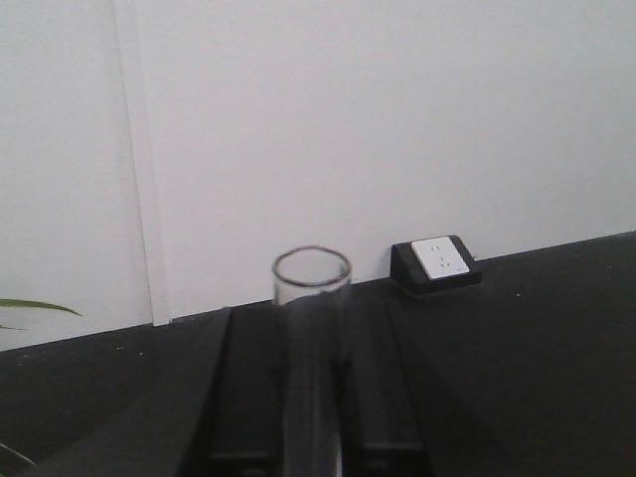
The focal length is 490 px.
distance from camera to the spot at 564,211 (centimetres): 109.7
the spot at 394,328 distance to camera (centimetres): 10.5
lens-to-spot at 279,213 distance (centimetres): 83.4
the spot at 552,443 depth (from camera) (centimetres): 55.1
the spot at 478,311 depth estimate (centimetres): 83.3
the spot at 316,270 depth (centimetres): 10.3
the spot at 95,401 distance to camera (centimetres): 62.0
